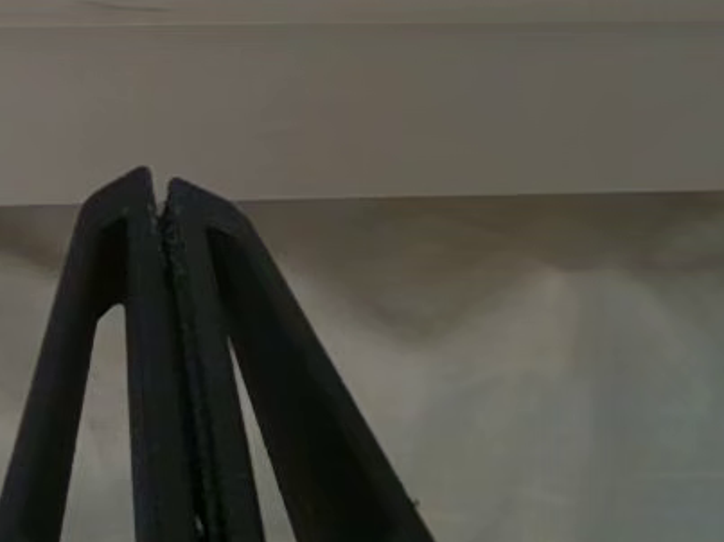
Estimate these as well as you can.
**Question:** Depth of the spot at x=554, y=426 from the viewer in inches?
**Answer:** ~30.2 inches

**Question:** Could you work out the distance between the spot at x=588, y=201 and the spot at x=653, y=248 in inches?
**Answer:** ~1.8 inches

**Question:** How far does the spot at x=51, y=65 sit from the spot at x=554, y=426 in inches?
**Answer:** ~18.0 inches

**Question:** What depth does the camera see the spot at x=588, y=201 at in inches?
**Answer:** ~31.1 inches

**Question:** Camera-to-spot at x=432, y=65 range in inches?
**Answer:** ~17.6 inches

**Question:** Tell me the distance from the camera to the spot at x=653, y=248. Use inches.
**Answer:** ~30.9 inches

